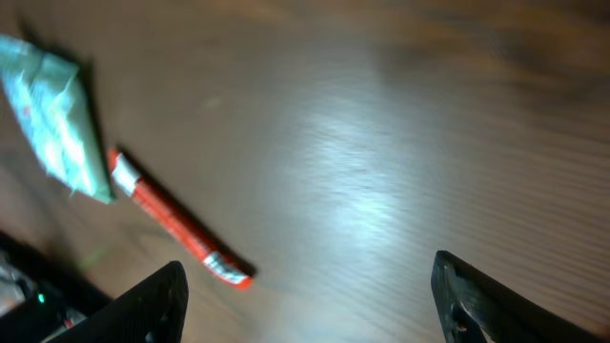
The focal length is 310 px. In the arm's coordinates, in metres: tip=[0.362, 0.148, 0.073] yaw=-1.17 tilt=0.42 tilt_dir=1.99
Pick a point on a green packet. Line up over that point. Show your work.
Green packet: at (43, 87)
Going straight down, the gripper lands at: (368, 174)
Offset right in the image ≈ -0.232 m
Offset up in the image ≈ 0.032 m
Image right, in the arm's axes = (cos(yaw), sin(yaw)) = (cos(-1.17), sin(-1.17)) = (0.390, -0.921)
Image up, in the arm's axes = (-sin(yaw), cos(yaw)) = (0.921, 0.390)
Move = offset right × image right + offset up × image up = -0.232 × (0.390, -0.921) + 0.032 × (0.921, 0.390) = (-0.061, 0.226) m
Target = tip + move = (0.362, 0.148) + (-0.061, 0.226) = (0.301, 0.374) m
Distance to move = √((-0.061)² + 0.226²) = 0.234 m
Lined up before the move (within 0.02 m)? 0.234 ≥ 0.02, so no
